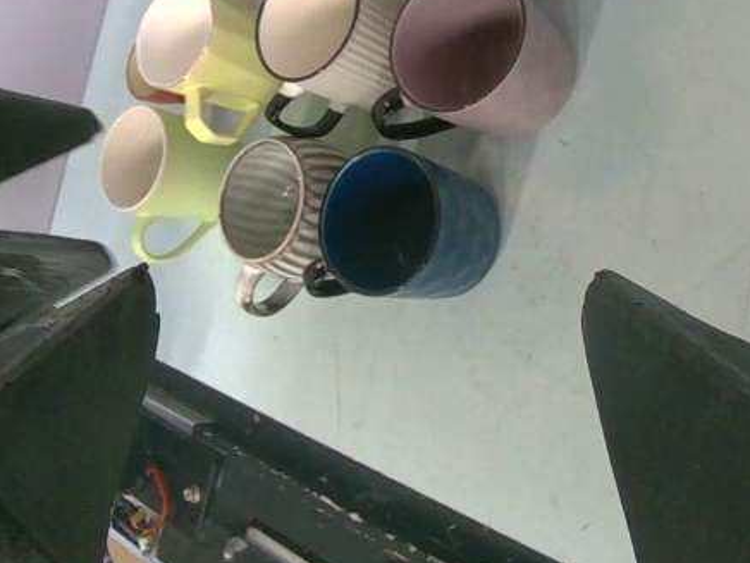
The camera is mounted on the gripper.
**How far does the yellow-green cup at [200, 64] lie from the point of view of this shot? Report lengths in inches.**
The camera is 20.4 inches from the yellow-green cup at [200, 64].

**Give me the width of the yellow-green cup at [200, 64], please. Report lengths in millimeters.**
Something like 79 millimeters.

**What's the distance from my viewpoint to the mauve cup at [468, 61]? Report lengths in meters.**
I'd say 0.482 meters.

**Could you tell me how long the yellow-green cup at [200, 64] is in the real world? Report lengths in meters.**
Probably 0.112 meters.

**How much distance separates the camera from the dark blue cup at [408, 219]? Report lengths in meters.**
0.500 meters, roughly.

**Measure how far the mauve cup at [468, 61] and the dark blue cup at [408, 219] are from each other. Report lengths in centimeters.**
Approximately 11.1 centimeters.

